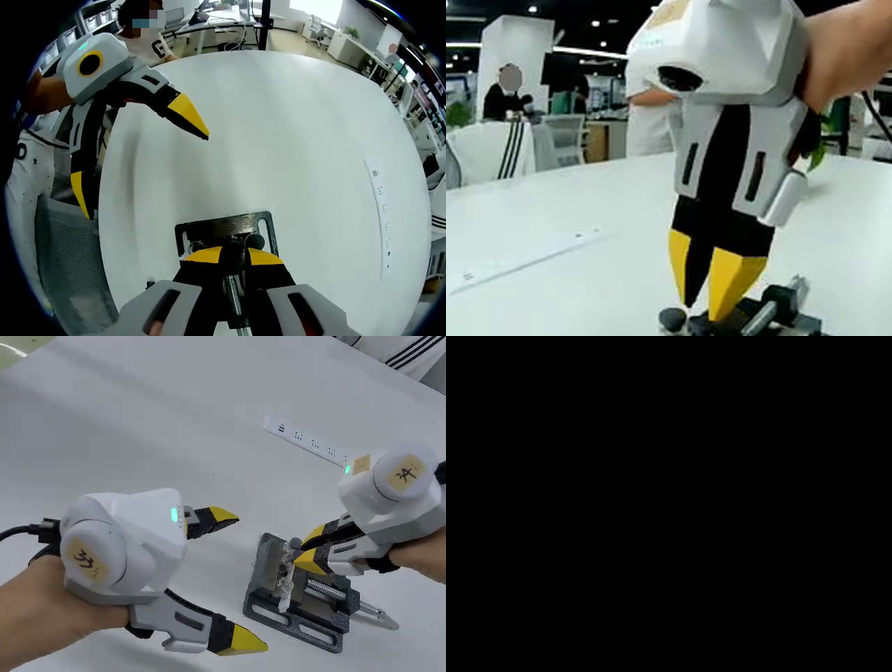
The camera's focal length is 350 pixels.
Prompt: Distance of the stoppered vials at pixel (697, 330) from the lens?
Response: That's 21.3 centimeters.

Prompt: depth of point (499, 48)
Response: 415.2 centimeters.

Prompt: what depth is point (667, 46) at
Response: 14.9 centimeters, roughly.

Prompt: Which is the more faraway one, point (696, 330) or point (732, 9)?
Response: It would be point (696, 330).

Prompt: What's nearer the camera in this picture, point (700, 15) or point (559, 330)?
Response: The closer one is point (700, 15).

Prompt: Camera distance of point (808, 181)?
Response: That's 100.5 centimeters.

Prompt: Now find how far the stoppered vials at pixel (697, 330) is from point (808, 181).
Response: Approximately 89.3 centimeters.

